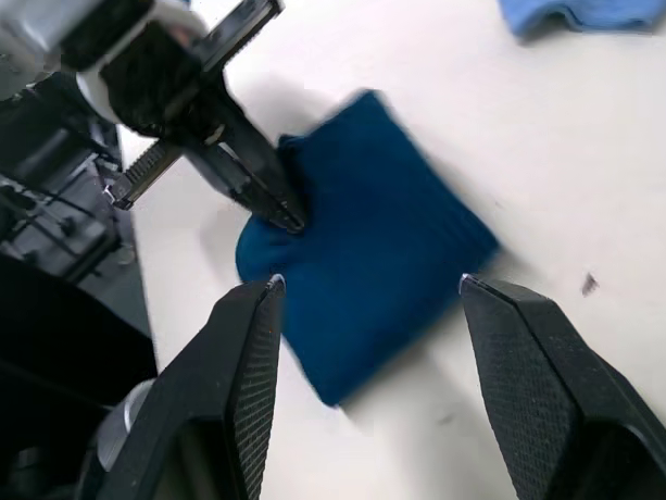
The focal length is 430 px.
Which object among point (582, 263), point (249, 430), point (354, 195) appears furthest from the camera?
point (354, 195)

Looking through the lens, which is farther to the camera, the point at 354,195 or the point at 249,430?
the point at 354,195

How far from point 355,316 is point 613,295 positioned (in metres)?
0.080

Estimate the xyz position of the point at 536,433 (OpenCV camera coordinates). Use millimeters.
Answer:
(33, 29, 67)

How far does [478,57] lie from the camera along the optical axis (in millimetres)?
205

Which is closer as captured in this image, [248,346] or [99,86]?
[248,346]

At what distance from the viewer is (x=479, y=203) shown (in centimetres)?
16.3

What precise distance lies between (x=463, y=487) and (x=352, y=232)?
92 mm

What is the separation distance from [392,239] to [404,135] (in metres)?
0.041

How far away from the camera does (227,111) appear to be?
0.185m

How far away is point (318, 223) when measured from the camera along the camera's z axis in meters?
0.177

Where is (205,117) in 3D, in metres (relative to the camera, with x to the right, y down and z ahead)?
(-0.056, -0.058, 0.187)

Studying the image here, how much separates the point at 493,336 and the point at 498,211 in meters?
0.083

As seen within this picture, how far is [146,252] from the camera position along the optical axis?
0.909 feet

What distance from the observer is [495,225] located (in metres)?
0.155

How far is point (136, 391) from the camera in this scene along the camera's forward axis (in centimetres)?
37.2

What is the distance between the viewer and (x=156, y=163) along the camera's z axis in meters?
0.212

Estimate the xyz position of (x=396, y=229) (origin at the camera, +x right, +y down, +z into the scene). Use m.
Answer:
(0.023, -0.007, 0.157)

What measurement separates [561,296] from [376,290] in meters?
0.059

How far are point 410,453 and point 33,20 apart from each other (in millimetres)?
174

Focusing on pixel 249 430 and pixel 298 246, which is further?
pixel 298 246

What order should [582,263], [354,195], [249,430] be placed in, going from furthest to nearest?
[354,195], [582,263], [249,430]

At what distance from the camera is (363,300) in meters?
0.150
